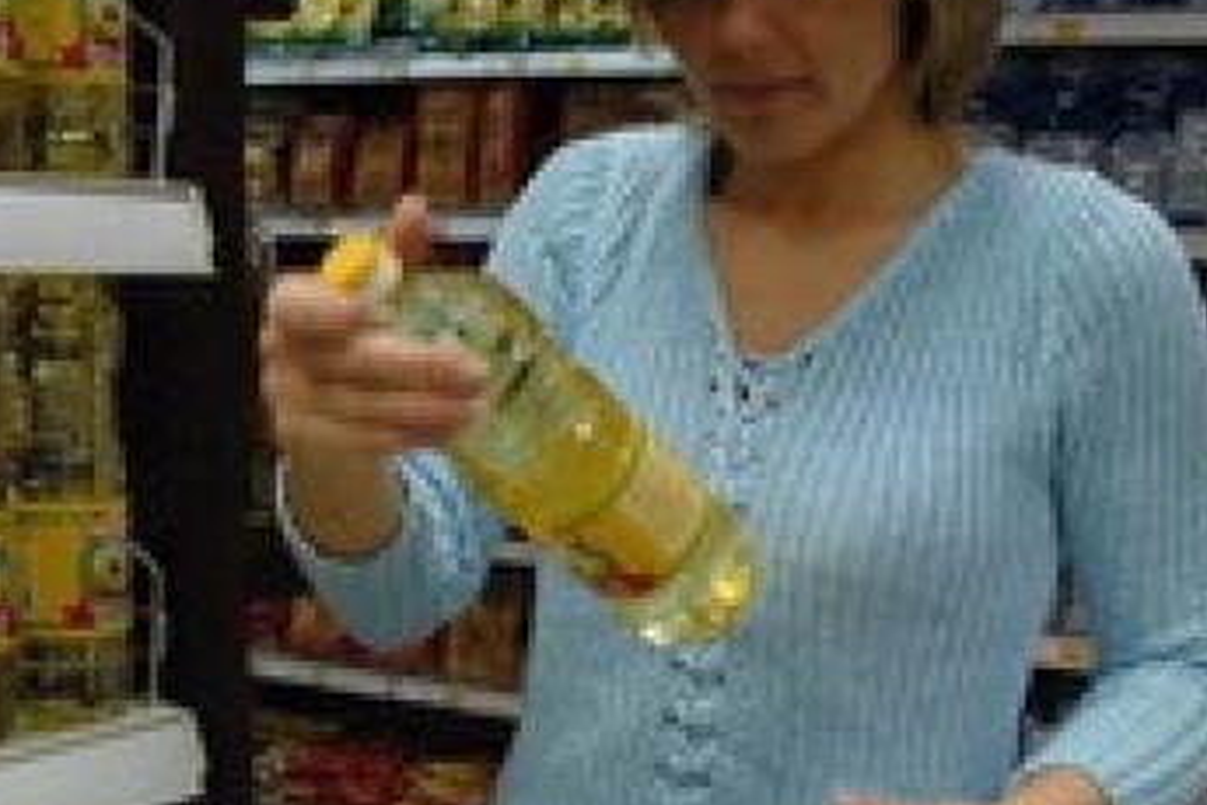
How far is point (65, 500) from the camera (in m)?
1.507
